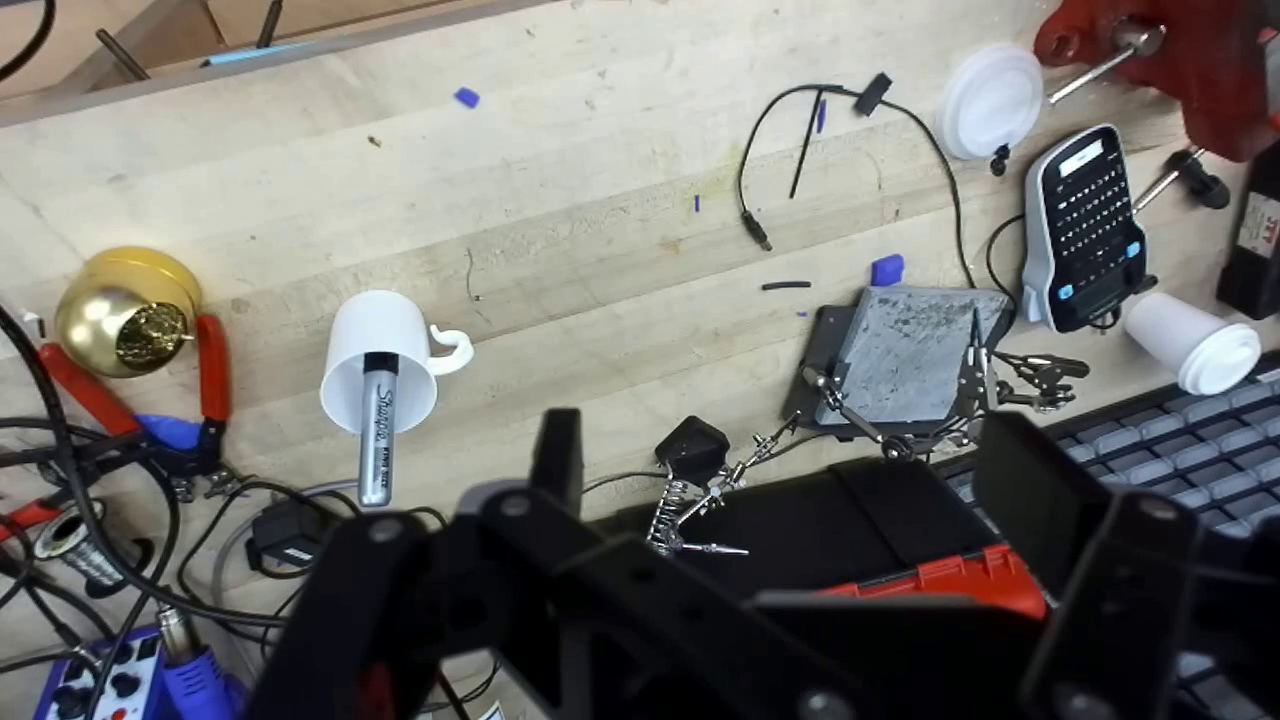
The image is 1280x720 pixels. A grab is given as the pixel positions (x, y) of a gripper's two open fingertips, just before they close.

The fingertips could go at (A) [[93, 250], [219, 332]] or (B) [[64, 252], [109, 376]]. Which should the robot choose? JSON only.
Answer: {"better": "B", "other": "slips"}

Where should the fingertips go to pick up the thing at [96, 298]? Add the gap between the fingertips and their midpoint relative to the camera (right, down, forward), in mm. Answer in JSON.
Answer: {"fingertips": [[43, 287], [208, 345]], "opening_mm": 89, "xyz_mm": [-318, -27, 455]}

